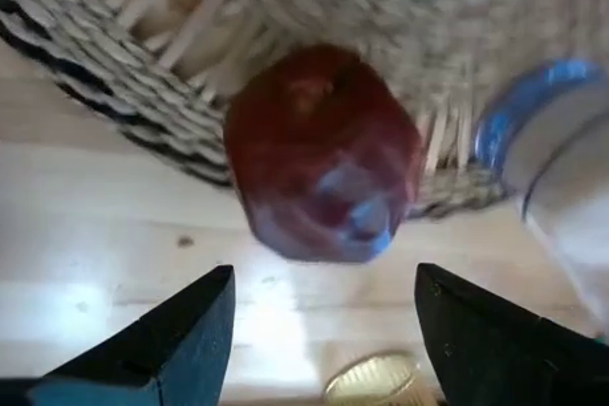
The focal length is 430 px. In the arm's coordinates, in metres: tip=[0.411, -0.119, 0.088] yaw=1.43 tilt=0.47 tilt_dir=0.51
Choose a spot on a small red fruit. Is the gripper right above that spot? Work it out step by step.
Small red fruit: pixel (324, 155)
Spot straight below the gripper: (307, 228)
Error right in the picture ≈ 0.006 m
Error up in the picture ≈ 0.020 m
Picture right, in the arm's axes = (cos(yaw), sin(yaw)) = (cos(1.43), sin(1.43)) = (0.140, 0.990)
Picture up, in the arm's axes = (-sin(yaw), cos(yaw)) = (-0.990, 0.140)
Move = error right × picture right + error up × picture up = 0.006 × (0.140, 0.990) + 0.020 × (-0.990, 0.140) = (-0.019, 0.009) m
Goal = tip + move = (0.411, -0.119) + (-0.019, 0.009) = (0.392, -0.110) m
Length of the move = √((-0.019)² + 0.009²) = 0.021 m
Lined up (within 0.02 m)? 0.021 ≥ 0.02, so no
